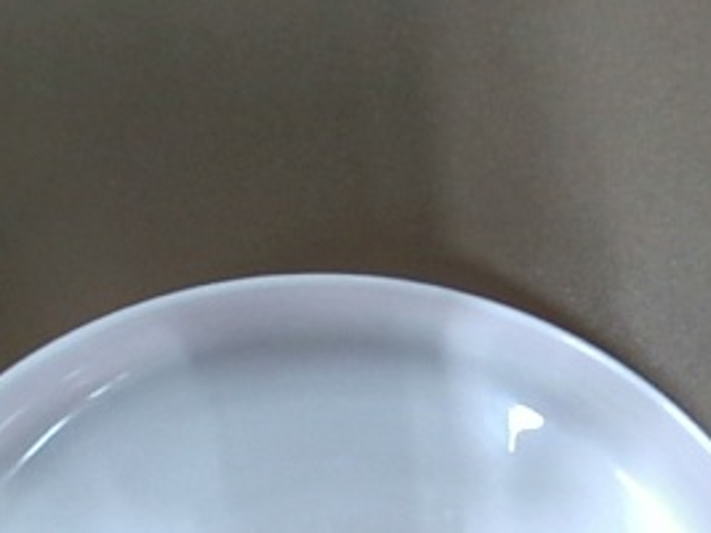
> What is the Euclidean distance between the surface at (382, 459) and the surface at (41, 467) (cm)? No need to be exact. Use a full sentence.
As the crow flies, the surface at (382, 459) to the surface at (41, 467) is 6 centimeters.
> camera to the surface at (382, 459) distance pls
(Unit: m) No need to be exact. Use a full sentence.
The surface at (382, 459) appears at a camera distance of 0.18 meters.
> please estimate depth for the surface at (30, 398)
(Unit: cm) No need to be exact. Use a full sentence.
The camera sees the surface at (30, 398) at a depth of 18 centimeters.
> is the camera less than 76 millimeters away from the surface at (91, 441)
no
